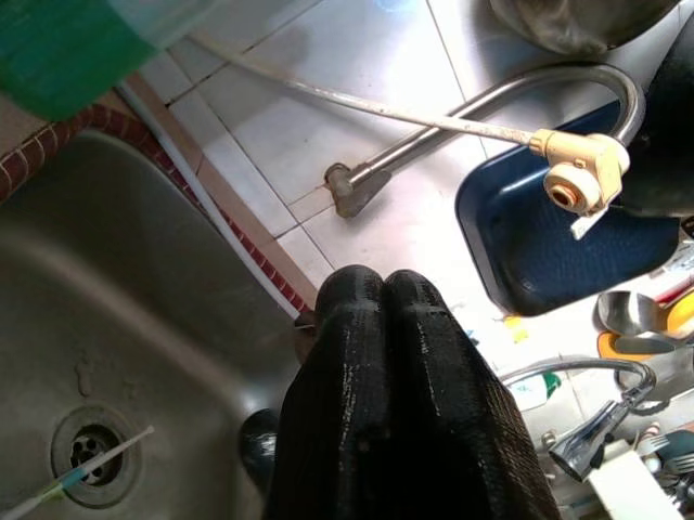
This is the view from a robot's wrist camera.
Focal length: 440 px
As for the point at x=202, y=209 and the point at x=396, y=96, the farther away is the point at x=396, y=96.
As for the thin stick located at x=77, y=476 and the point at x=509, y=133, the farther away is the point at x=509, y=133.
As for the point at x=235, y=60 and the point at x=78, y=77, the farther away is the point at x=235, y=60.
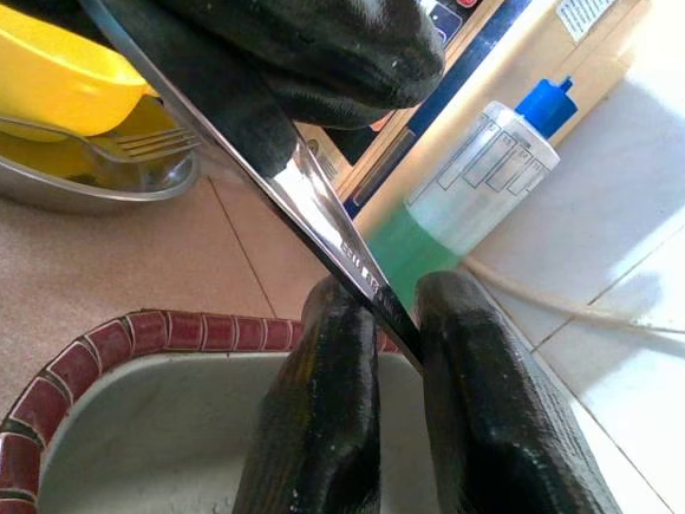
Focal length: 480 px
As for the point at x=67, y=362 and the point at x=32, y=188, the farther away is the point at x=32, y=188.
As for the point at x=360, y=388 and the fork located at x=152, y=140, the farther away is the fork located at x=152, y=140.
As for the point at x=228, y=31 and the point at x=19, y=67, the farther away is the point at x=19, y=67.
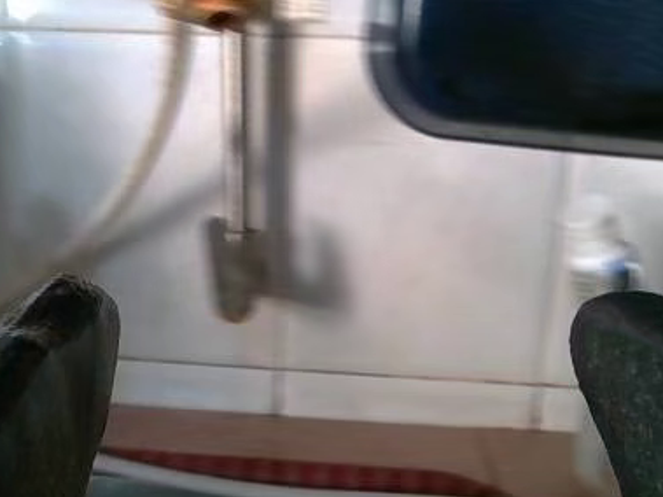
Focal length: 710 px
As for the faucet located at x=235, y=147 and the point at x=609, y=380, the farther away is the faucet located at x=235, y=147.
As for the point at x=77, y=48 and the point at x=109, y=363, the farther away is the point at x=77, y=48.
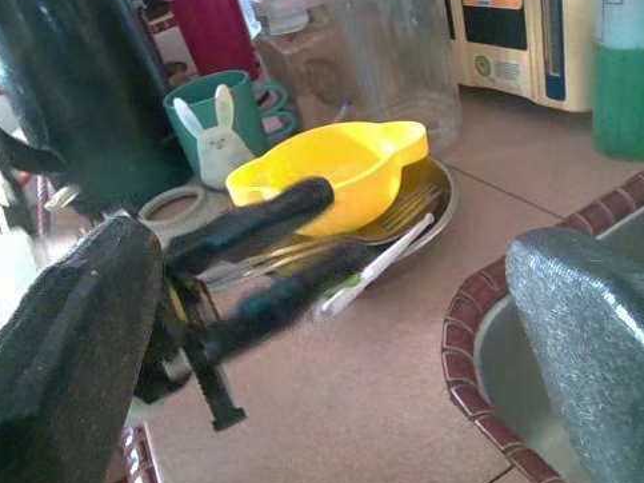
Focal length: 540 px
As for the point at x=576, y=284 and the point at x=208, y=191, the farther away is the point at x=208, y=191.
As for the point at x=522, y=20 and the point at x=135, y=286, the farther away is the point at x=522, y=20.
